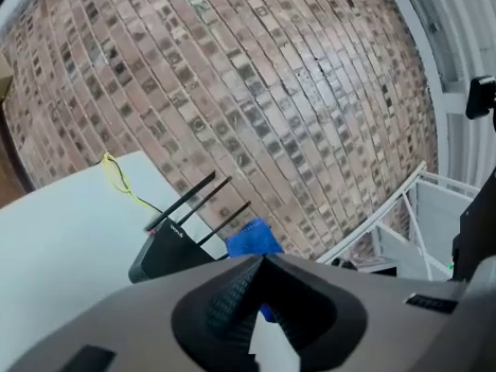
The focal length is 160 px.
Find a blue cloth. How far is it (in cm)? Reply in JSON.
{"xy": [254, 238], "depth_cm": 20.8}
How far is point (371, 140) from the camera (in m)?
0.738
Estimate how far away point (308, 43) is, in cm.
54.8
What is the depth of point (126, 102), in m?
0.443
